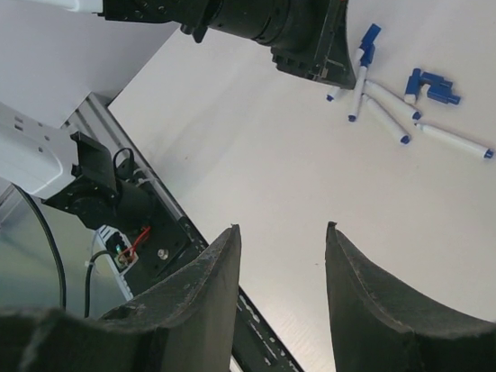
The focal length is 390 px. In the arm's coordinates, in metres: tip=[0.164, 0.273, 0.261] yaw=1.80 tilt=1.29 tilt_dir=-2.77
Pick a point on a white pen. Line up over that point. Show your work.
White pen: pixel (438, 133)
Spot straight below the gripper: (404, 295)
Gap right in the image ≈ 0.052 m
Gap up in the image ≈ 0.161 m
Image right, in the arm's axes = (cos(yaw), sin(yaw)) = (cos(1.80), sin(1.80)) = (-0.227, 0.974)
Image up, in the arm's axes = (-sin(yaw), cos(yaw)) = (-0.974, -0.227)
Move = gap right × image right + gap up × image up = 0.052 × (-0.227, 0.974) + 0.161 × (-0.974, -0.227) = (-0.169, 0.014) m
Target = tip + move = (0.164, 0.273) + (-0.169, 0.014) = (-0.005, 0.287) m
Distance to move = √((-0.169)² + 0.014²) = 0.170 m
Lined up before moving (within 0.02 m)? 0.170 ≥ 0.02, so no
